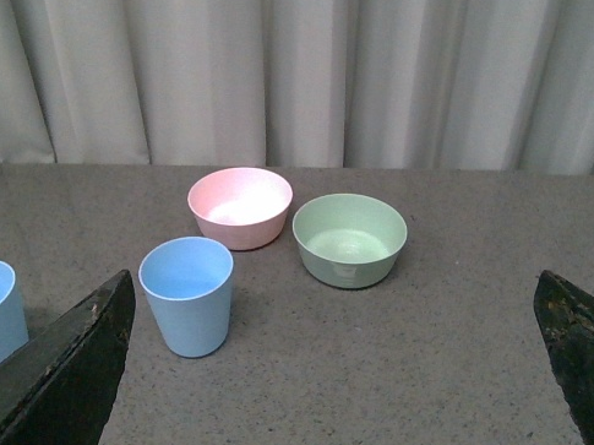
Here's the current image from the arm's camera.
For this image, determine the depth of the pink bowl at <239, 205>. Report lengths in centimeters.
60.9 centimeters.
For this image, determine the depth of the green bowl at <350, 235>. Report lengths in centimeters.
55.5 centimeters.
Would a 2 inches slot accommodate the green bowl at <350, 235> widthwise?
No.
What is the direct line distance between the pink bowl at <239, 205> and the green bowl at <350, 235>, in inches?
5.7 inches.
